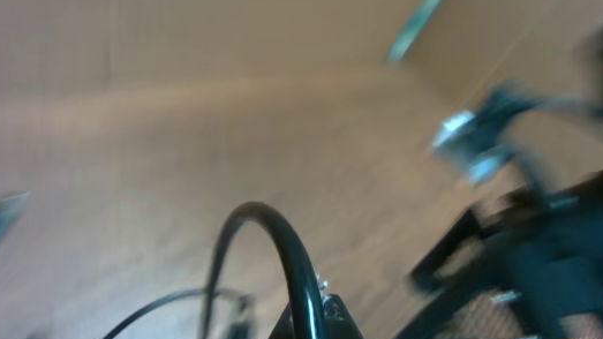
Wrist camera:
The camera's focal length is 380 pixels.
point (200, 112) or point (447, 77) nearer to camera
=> point (200, 112)
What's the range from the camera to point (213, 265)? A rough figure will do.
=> about 42 cm
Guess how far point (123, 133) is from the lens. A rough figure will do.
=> about 50 cm
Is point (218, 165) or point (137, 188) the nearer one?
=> point (137, 188)
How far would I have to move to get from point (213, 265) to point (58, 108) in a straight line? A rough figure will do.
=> about 29 cm
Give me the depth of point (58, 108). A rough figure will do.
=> about 49 cm
